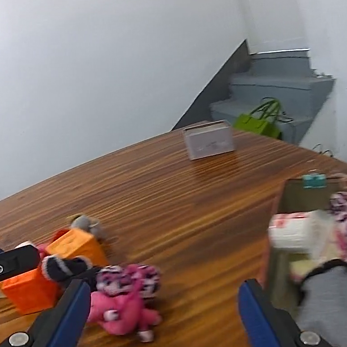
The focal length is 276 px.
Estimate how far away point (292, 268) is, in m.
0.233
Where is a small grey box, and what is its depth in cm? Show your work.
Location: (209, 140)
Edges: (185, 144), (233, 134)
Size in pixels = √((233 − 185)² + (144 − 134)²) = 49 px
Actual size ≈ 11.3 cm
Depth = focal length × actual size / size in pixels = 276 × 11.3 / 49 = 63.6 cm
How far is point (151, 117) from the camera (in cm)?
197.1
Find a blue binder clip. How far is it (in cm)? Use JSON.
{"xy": [314, 180], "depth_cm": 30.3}
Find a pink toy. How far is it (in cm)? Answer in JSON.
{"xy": [124, 310], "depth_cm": 23.9}
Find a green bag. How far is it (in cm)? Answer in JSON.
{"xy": [258, 122], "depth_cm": 130.6}
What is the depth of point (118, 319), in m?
0.239
